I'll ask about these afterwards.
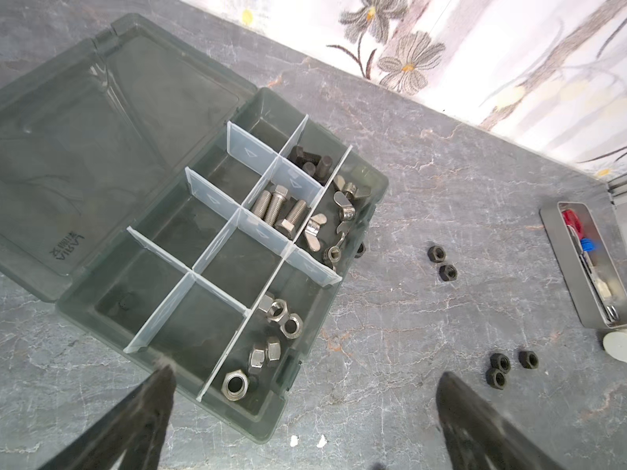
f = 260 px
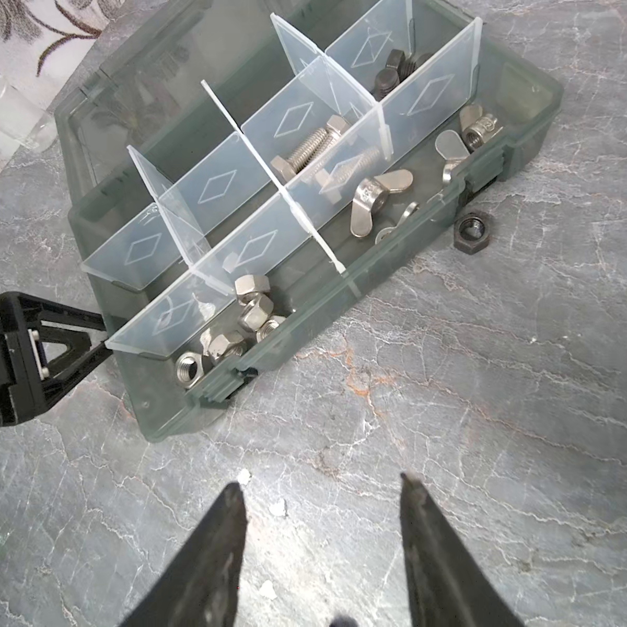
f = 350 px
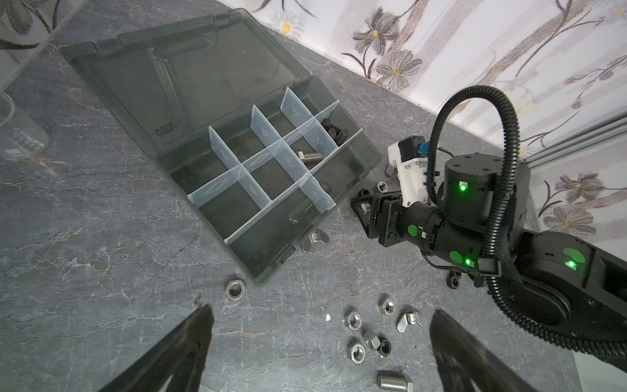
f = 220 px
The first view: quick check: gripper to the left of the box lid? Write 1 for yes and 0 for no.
0
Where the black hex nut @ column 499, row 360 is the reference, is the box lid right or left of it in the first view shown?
left
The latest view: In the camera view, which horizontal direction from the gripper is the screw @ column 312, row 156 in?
left
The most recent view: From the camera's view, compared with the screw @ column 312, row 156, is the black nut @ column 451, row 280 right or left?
right
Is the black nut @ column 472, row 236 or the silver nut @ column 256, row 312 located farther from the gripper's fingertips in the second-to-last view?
black nut
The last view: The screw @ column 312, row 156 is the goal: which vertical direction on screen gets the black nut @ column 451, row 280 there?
up
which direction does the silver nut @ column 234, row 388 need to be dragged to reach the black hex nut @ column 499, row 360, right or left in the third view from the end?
right
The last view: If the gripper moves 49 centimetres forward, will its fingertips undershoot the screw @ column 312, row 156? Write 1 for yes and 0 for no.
0
